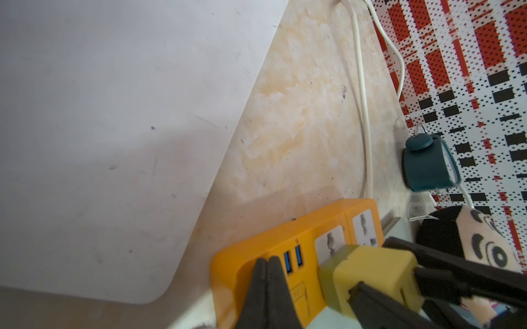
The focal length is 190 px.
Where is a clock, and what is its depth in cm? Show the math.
Position in the image: (431, 172)
Endpoints: (426, 133), (433, 189)
Apparent size = √((433 - 426)² + (189 - 133)²) = 56 px
Physical size ≈ 8.6 cm
Distance from the camera = focal length × physical size / apparent size = 190 × 8.6 / 56 = 29.2 cm
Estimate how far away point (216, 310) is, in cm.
10.5
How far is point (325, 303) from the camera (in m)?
0.119
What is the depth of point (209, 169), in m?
0.106
